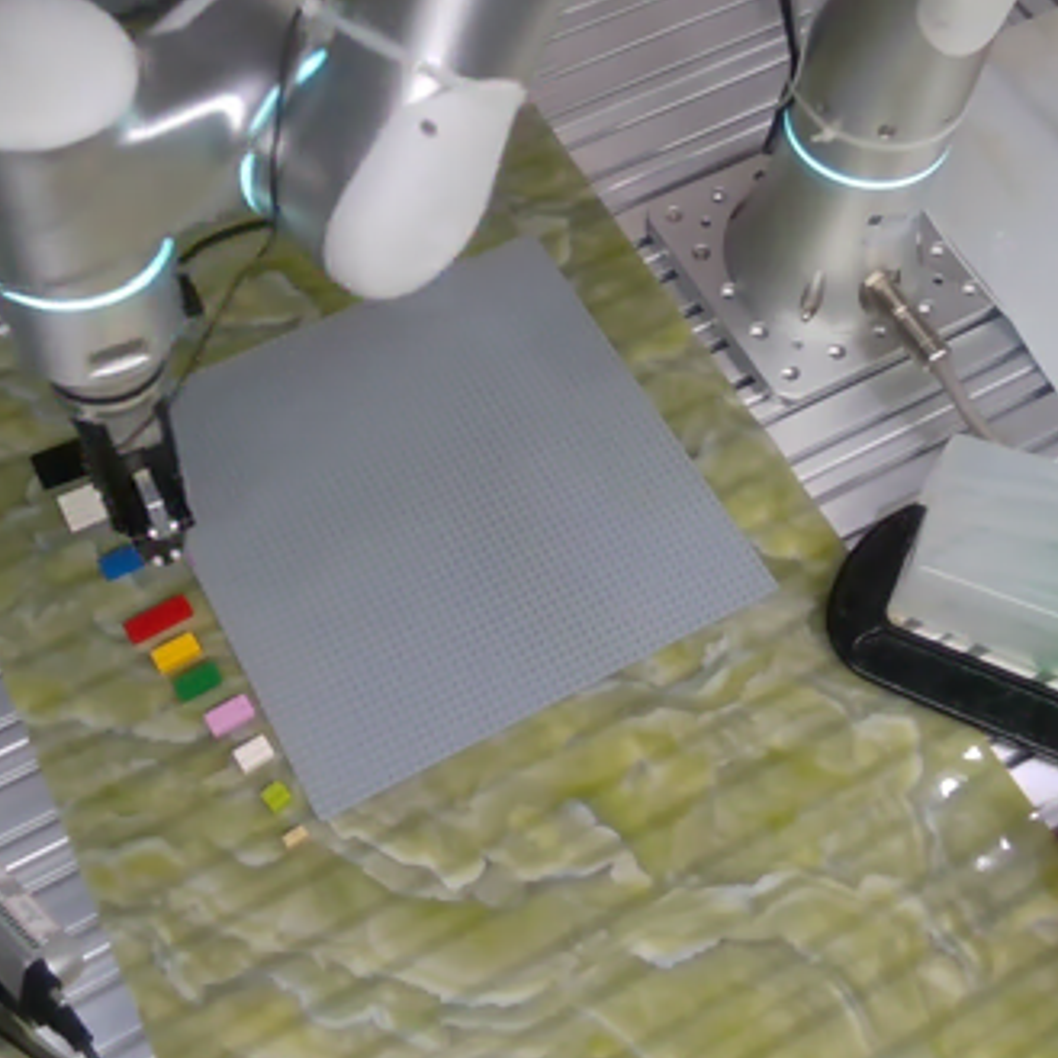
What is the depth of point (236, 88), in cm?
68.2
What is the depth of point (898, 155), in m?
1.054
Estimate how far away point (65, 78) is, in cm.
62.2
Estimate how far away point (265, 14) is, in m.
0.701
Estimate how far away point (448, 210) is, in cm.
70.0
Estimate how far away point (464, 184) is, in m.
0.696
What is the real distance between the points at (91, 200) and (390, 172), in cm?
14.0
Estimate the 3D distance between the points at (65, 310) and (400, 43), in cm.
22.1
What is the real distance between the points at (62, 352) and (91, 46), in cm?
19.4
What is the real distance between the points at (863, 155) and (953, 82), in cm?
8.1
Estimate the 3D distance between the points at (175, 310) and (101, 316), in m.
0.057
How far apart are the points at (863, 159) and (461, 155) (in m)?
0.477
